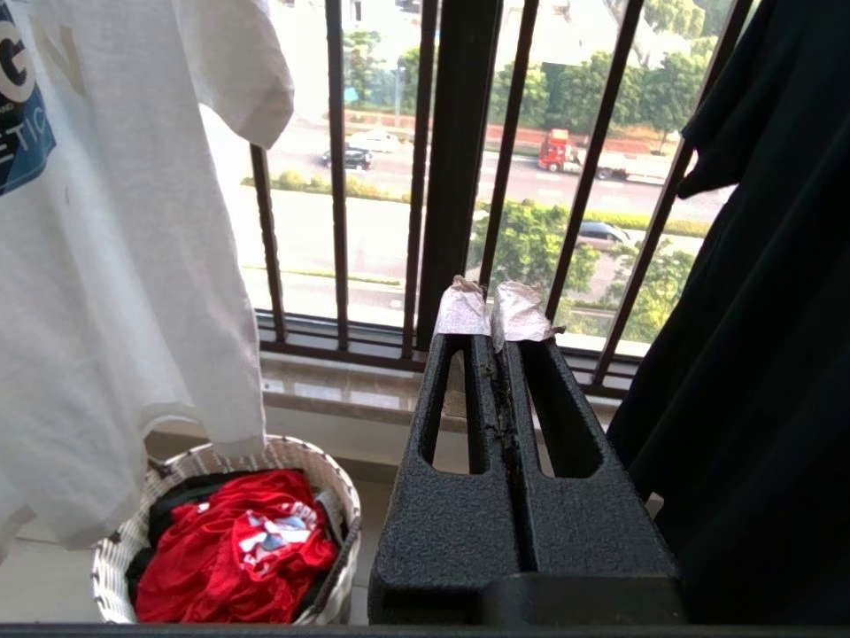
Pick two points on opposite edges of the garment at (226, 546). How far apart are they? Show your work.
Physical size ≈ 26.0 cm
Edge pixels: (158, 546), (336, 546)
Apparent size = 336 - 158 = 178 px
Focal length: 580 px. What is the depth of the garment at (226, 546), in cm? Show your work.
Depth = focal length * physical size / apparent size = 580 * 26.0 / 178 = 84.7 cm
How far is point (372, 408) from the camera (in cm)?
117.9
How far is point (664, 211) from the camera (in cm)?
86.1
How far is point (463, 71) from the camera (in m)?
0.761
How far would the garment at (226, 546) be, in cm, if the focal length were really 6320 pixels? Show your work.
Depth = focal length * physical size / apparent size = 6320 * 26.0 / 178 = 923.1 cm
